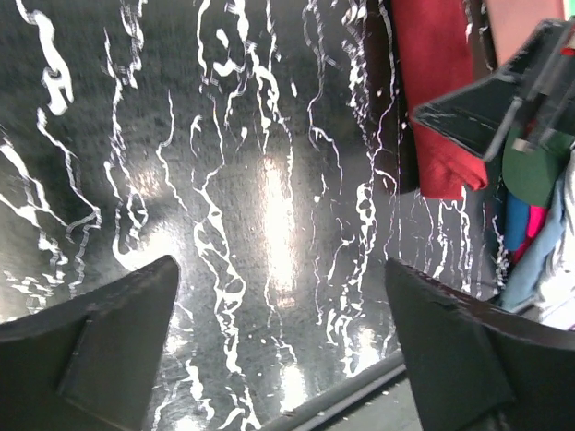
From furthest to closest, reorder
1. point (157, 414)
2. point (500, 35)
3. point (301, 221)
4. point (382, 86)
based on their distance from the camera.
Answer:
1. point (500, 35)
2. point (382, 86)
3. point (301, 221)
4. point (157, 414)

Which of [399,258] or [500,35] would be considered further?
[500,35]

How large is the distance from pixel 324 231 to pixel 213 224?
4.31 inches

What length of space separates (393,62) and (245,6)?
166mm

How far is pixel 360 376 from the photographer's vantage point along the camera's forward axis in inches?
15.28

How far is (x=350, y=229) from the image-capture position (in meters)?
0.352

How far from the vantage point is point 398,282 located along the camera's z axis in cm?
13.4

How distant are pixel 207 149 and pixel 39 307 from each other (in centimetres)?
14.6

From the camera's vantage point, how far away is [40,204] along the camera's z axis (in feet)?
0.685

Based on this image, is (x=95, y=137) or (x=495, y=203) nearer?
(x=95, y=137)

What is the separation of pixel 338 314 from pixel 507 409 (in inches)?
11.54

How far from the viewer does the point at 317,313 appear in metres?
0.342

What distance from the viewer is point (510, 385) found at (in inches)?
2.70

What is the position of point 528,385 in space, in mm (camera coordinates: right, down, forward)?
(43, 31, 64)

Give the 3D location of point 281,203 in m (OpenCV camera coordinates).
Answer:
(-0.005, -0.010, 0.304)

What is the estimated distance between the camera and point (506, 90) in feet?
0.860

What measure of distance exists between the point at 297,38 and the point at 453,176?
0.201 metres

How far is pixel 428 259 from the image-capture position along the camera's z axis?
43.3 centimetres

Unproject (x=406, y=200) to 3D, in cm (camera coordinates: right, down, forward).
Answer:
(13.1, -1.6, 39.6)

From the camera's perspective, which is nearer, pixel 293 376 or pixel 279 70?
pixel 279 70

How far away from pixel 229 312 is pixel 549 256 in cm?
50.2

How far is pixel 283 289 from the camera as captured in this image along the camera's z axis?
0.316m

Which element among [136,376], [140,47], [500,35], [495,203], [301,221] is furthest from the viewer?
[495,203]
